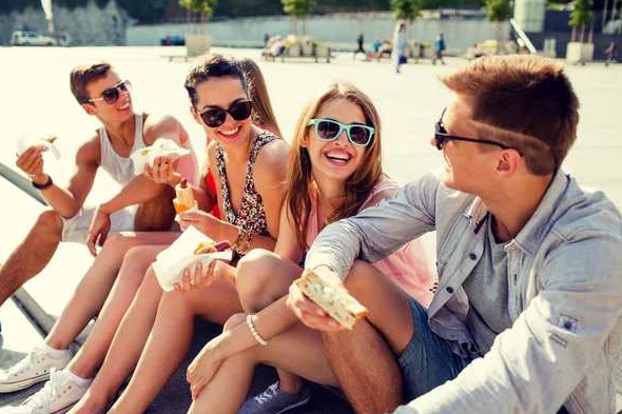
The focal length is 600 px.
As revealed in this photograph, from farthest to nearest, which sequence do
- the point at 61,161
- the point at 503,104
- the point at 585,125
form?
the point at 585,125, the point at 61,161, the point at 503,104

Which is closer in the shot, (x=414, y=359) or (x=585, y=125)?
(x=414, y=359)

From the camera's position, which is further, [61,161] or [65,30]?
[65,30]

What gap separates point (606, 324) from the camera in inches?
58.9

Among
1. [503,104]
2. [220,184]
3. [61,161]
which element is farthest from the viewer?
[61,161]

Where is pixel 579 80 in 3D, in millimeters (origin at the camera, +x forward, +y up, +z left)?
(17345, 3636, -7711)

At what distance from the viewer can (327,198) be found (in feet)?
8.77

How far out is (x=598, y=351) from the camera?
59.6 inches

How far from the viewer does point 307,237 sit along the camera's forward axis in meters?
2.63

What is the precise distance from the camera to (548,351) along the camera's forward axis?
4.82 ft

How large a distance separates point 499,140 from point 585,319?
54 cm

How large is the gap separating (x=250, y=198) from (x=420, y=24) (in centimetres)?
4283

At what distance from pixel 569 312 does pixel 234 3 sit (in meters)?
58.9

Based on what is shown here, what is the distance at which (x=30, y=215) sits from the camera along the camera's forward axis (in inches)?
202

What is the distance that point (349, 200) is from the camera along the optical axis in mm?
2578

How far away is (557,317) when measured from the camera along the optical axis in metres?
1.49

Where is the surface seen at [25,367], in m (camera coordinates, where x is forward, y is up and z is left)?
(2.82, -0.75, 1.33)

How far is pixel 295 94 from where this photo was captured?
41.1 ft

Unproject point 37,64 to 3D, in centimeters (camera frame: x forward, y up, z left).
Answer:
(2032, 480, 922)

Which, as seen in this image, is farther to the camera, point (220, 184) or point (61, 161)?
point (61, 161)

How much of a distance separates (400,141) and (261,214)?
15.8 feet

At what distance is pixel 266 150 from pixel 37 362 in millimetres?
1473

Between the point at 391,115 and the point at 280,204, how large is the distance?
729cm
